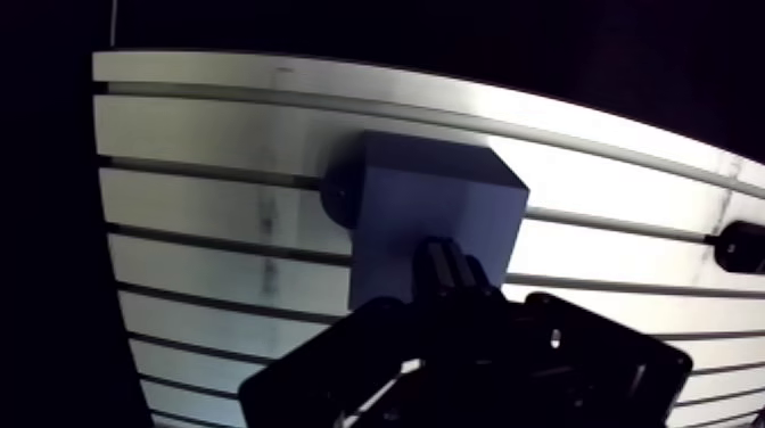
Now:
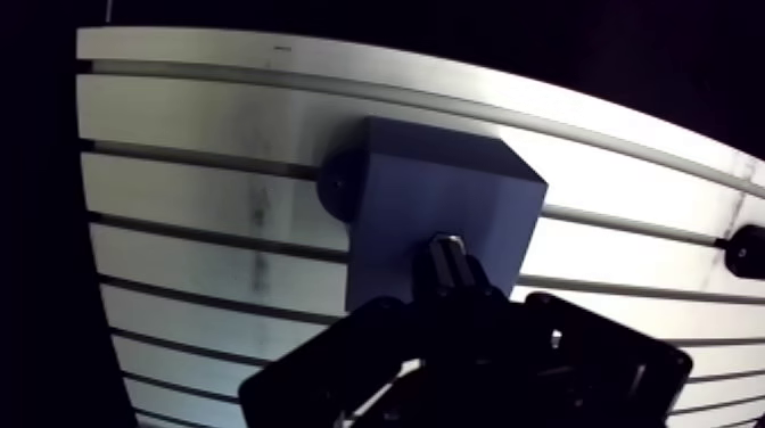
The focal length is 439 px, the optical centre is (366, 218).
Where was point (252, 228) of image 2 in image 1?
[261, 235]
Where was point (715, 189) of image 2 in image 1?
[701, 188]
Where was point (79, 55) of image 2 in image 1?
[95, 77]
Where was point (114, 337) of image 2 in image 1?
[132, 341]
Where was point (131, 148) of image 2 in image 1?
[146, 163]
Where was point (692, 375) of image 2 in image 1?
[692, 370]
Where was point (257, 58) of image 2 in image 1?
[263, 79]
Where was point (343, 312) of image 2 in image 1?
[346, 312]
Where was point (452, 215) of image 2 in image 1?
[445, 221]
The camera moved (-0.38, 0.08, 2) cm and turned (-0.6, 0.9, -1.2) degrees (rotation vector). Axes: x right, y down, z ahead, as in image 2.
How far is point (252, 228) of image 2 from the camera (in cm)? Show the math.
Same point in image 1: (261, 235)
Lens distortion: small
With the camera's turn undone = (261, 235) rotated by (0.6, -0.9, 1.2) degrees = (253, 228)
Disparity in x = 253 − 252 = 1 px, too small to triangulate
Estimated depth ≈ 25.4 cm
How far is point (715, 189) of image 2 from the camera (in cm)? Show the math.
Same point in image 1: (701, 188)
Lens distortion: too large to triangulate
Estimated depth ≈ 24.1 cm
